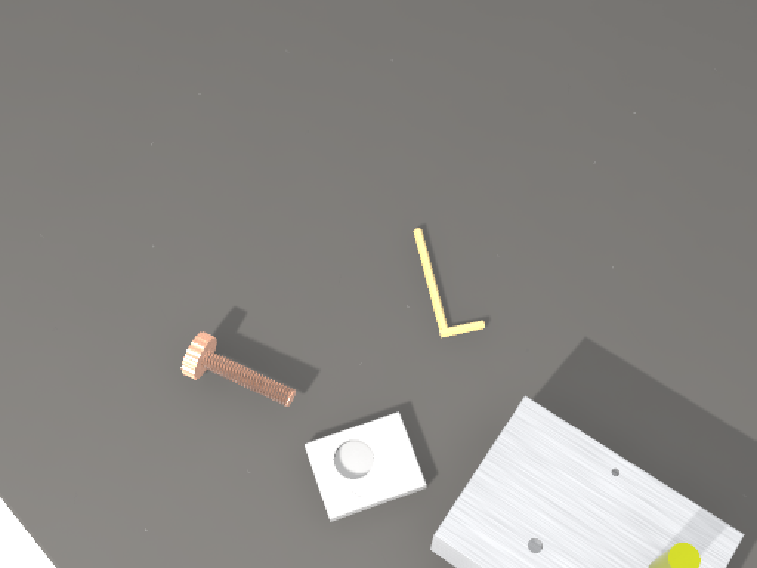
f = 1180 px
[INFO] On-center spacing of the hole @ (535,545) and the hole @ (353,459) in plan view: 12 centimetres
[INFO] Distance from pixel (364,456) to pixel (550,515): 12 centimetres
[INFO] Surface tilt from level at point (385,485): 0 deg
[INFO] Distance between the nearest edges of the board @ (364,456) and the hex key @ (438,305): 6 centimetres
